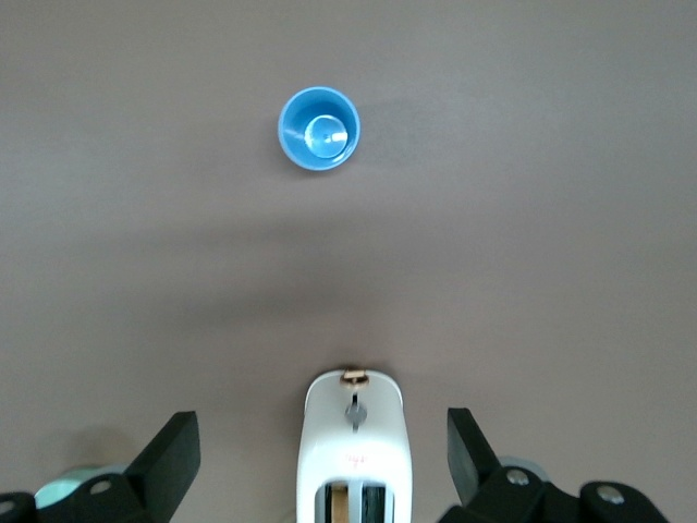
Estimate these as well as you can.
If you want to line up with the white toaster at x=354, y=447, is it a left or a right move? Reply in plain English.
The lateral correction needed for the white toaster at x=354, y=447 is to the right.

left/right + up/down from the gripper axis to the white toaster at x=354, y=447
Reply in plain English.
The sideways and vertical offset from the gripper's axis to the white toaster at x=354, y=447 is 0.017 metres to the right and 0.172 metres down.

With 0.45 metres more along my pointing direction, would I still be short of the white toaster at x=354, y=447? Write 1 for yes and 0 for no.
0

